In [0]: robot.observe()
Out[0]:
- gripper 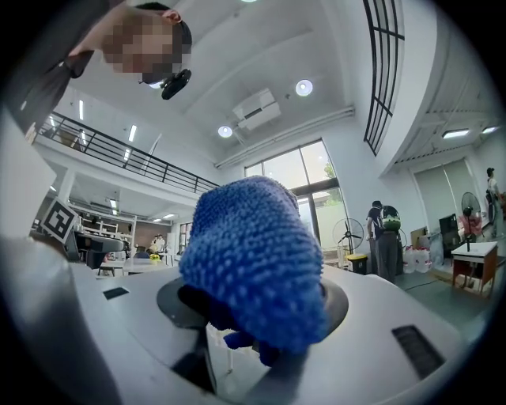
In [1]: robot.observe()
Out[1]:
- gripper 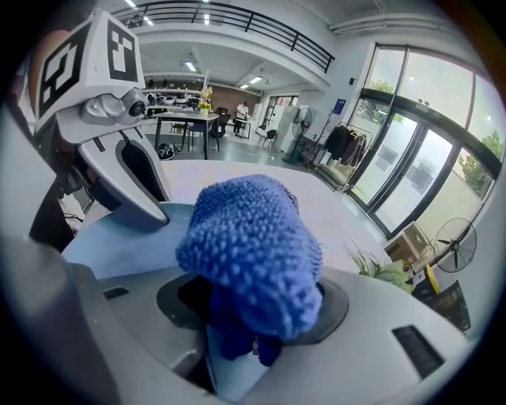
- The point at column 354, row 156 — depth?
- 2.07 m
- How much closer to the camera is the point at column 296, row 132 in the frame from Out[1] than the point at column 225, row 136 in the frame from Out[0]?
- 0.85 m
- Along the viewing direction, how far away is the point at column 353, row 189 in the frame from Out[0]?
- 2.84 m
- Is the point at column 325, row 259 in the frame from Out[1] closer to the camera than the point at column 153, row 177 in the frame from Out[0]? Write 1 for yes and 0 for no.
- 1
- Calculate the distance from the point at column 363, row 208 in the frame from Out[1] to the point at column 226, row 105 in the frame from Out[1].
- 7.58 m
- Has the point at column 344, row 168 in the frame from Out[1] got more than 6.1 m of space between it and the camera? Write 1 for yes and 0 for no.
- 0
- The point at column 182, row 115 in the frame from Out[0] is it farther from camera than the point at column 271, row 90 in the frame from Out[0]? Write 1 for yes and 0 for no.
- 1
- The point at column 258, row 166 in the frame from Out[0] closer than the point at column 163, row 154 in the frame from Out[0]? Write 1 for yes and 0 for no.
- 0
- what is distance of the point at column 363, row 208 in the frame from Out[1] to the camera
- 2.24 m
